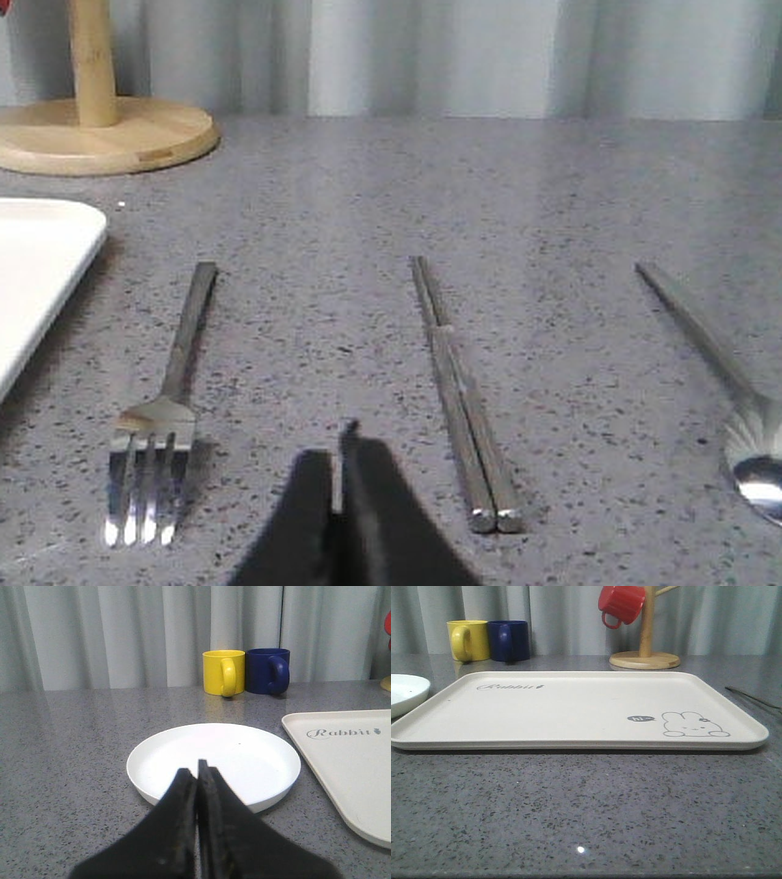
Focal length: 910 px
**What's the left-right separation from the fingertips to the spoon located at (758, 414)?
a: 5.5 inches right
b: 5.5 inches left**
a: 5.5 inches right

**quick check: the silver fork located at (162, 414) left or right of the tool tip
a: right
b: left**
b: left

